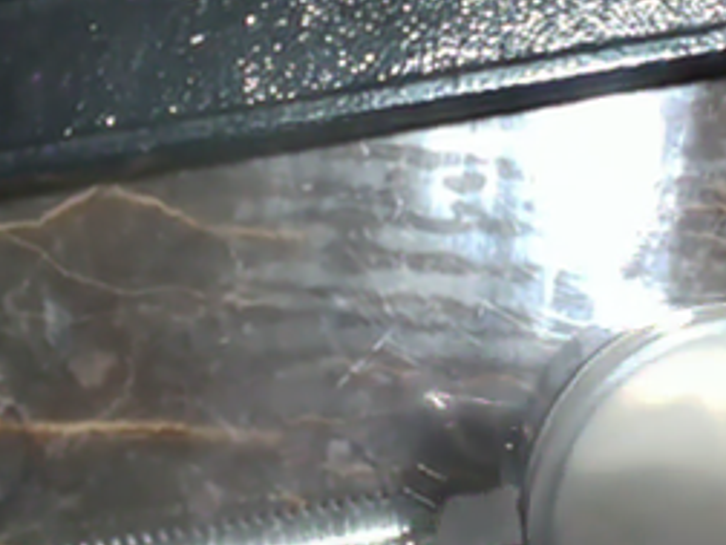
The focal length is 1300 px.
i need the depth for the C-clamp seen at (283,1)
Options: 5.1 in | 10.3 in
10.3 in
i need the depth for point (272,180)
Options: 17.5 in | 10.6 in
10.6 in
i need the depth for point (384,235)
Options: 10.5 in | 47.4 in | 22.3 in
10.5 in
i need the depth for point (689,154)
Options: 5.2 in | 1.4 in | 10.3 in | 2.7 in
10.3 in
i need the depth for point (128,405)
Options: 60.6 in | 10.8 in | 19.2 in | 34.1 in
10.8 in
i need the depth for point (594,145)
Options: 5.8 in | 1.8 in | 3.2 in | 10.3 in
10.3 in
